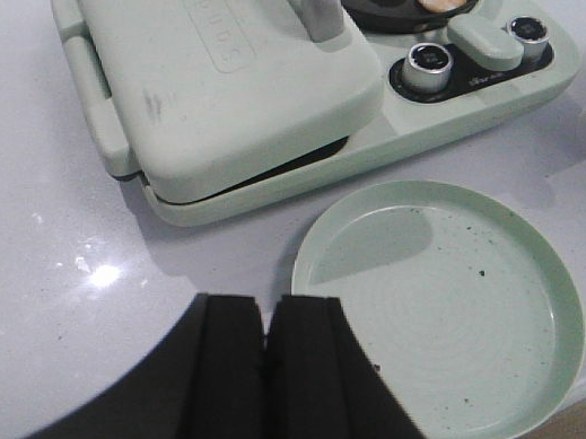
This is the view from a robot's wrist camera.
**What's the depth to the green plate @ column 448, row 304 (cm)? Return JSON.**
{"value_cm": 38.3}

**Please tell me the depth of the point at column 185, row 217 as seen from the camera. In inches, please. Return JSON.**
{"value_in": 14.2}

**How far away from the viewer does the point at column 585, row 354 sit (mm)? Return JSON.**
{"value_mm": 372}

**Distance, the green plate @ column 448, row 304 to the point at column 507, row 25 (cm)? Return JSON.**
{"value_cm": 21.4}

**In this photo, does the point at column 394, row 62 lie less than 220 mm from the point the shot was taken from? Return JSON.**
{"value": false}

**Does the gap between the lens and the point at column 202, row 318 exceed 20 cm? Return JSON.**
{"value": false}

